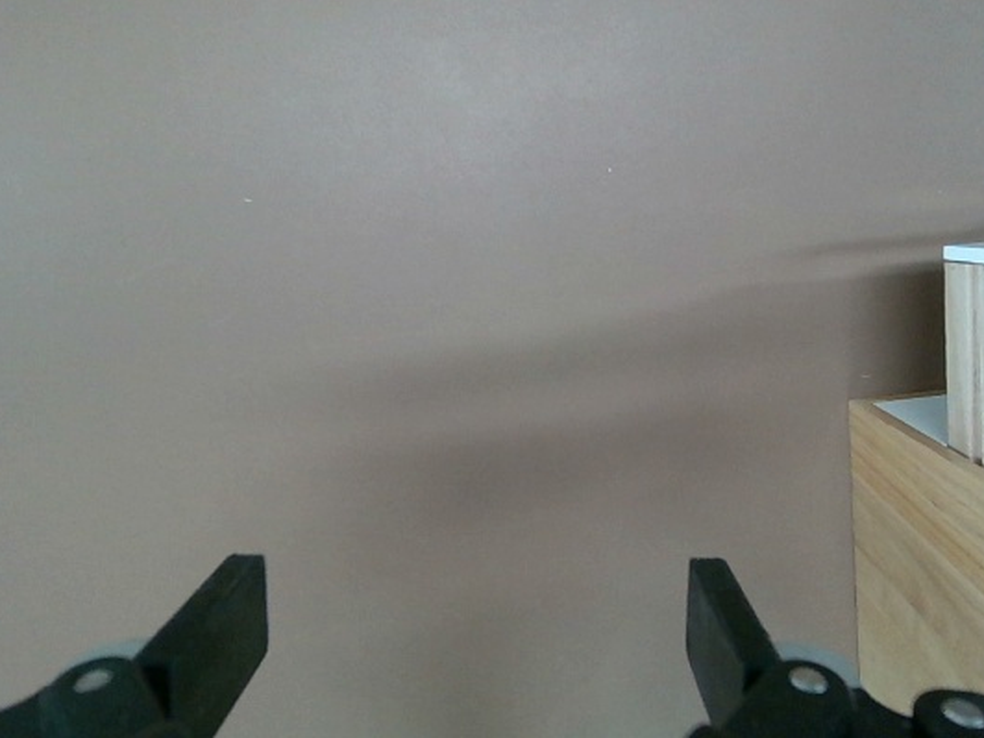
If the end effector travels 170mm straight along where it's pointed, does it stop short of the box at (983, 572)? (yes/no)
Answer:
Yes.
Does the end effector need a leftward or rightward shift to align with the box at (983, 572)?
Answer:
Right.
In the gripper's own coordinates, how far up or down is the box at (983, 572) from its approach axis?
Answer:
Down by 119mm.
